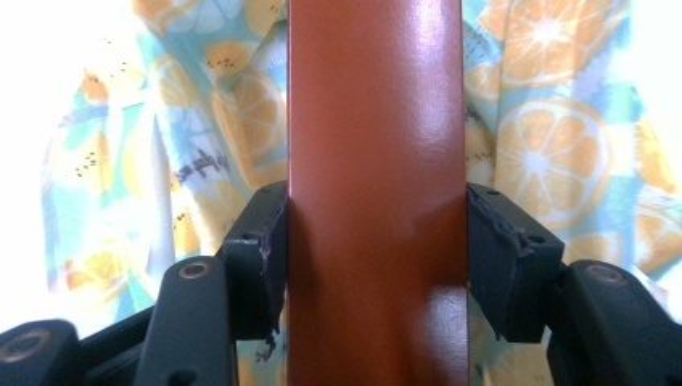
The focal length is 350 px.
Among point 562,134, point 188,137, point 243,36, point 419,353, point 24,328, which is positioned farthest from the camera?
point 243,36

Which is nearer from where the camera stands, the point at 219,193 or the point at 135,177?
the point at 219,193

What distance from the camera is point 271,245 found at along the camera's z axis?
0.069 metres

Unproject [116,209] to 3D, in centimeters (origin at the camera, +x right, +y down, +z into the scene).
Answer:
(-10.3, 0.8, 15.9)

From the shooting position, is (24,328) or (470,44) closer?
(24,328)

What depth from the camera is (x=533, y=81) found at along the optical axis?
0.457ft

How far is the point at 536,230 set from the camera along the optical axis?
6.8cm

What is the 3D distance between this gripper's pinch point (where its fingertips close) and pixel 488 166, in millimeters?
95

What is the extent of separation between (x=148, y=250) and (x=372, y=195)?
0.118m

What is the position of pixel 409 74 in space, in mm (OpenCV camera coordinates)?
(17, -29, 86)

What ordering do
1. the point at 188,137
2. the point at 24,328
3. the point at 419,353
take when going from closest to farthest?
the point at 24,328
the point at 419,353
the point at 188,137

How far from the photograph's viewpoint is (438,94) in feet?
0.280

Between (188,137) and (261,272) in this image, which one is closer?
(261,272)

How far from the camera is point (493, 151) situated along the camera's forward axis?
6.96 inches

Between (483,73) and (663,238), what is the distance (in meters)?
0.108

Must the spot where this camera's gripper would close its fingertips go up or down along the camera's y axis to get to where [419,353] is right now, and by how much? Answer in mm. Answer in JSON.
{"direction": "down", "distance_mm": 30}

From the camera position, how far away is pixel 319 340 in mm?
80

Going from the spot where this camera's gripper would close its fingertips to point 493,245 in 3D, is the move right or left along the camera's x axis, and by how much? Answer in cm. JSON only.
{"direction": "right", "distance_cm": 2.3}

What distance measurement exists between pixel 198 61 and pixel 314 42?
0.255 ft

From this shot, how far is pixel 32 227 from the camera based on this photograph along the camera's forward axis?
0.541 ft

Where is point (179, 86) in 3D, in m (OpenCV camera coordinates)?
(-0.049, -0.032, 0.106)

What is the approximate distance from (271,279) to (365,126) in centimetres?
4.1

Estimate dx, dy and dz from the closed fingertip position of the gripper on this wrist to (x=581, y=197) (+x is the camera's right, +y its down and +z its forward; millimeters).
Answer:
(72, -5, 5)

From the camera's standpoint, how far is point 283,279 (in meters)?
0.079

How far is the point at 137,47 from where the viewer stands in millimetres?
102

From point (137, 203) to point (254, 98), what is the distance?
0.074 meters

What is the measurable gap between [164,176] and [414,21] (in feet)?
0.401
